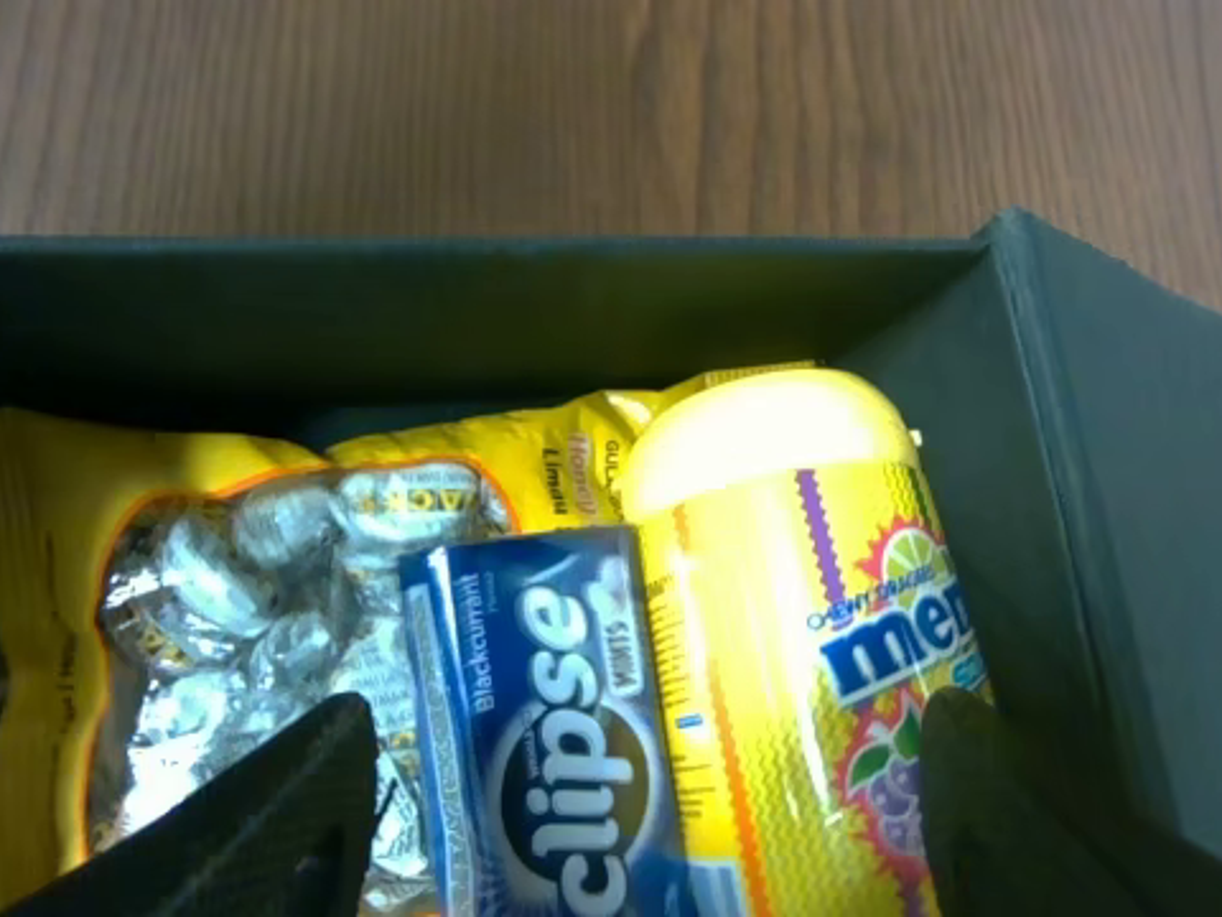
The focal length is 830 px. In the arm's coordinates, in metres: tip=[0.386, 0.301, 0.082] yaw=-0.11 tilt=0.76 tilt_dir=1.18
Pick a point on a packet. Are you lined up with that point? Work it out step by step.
Packet: pixel (189, 589)
Going straight down, the gripper lands at: (575, 742)
Offset right in the picture ≈ -0.064 m
Offset up in the picture ≈ 0.023 m
Picture right, in the arm's axes = (cos(yaw), sin(yaw)) = (cos(-0.11), sin(-0.11)) = (0.994, -0.110)
Picture up, in the arm's axes = (-sin(yaw), cos(yaw)) = (0.110, 0.994)
Move = offset right × picture right + offset up × picture up = -0.064 × (0.994, -0.110) + 0.023 × (0.110, 0.994) = (-0.061, 0.030) m
New position = tip + move = (0.386, 0.301) + (-0.061, 0.030) = (0.325, 0.331) m
Length of the move = √((-0.061)² + 0.030²) = 0.068 m
Lined up (within 0.02 m)? 0.068 ≥ 0.02, so no
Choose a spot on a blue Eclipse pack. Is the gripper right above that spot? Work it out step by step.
Blue Eclipse pack: pixel (556, 839)
Going straight down, the gripper lands at: (575, 742)
Offset right in the picture ≈ -0.002 m
Offset up in the picture ≈ -0.014 m
Picture right, in the arm's axes = (cos(yaw), sin(yaw)) = (cos(-0.11), sin(-0.11)) = (0.994, -0.110)
Picture up, in the arm's axes = (-sin(yaw), cos(yaw)) = (0.110, 0.994)
Move = offset right × picture right + offset up × picture up = -0.002 × (0.994, -0.110) + (-0.014) × (0.110, 0.994) = (-0.004, -0.014) m
New position = tip + move = (0.386, 0.301) + (-0.004, -0.014) = (0.382, 0.287) m
Length of the move = √((-0.004)² + (-0.014)²) = 0.015 m
Lined up (within 0.02 m)? 0.015 < 0.02, so yes
